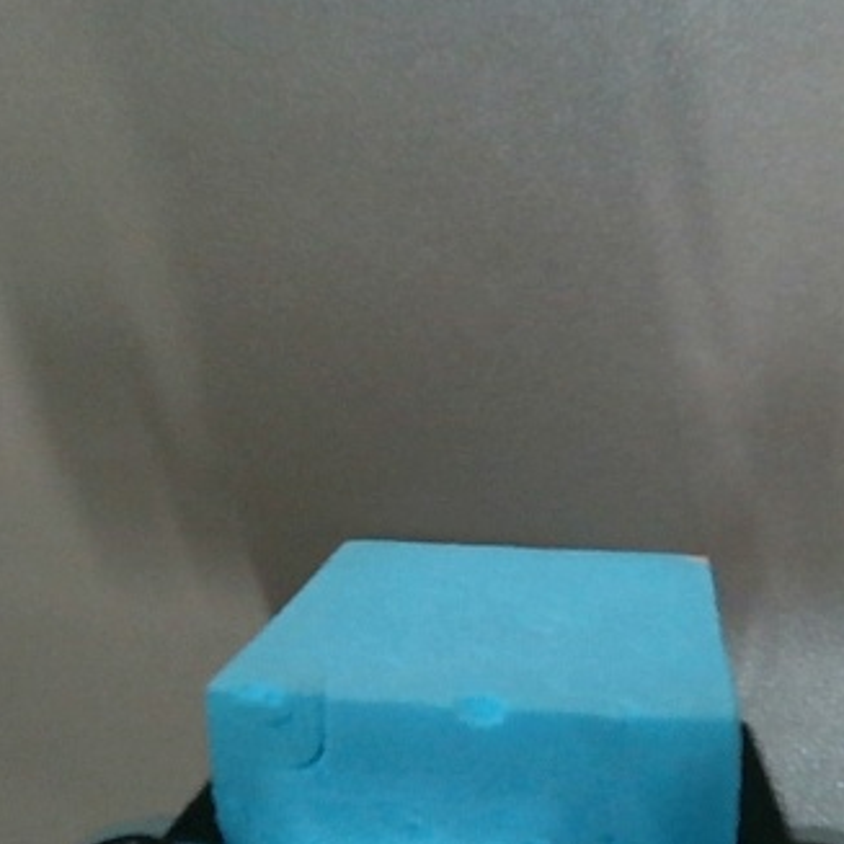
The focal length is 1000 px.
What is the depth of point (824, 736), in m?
0.169
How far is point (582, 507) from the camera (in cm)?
16.7
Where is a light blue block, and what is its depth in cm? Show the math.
Position in the image: (481, 742)
Edges: (215, 784), (736, 784)
Size in the image = 736 - 215 = 521 px
Real size ~ 6.1 cm
Depth = focal length * real size / size in the image = 1000 * 6.1 / 521 = 11.7 cm
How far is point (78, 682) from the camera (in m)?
0.184
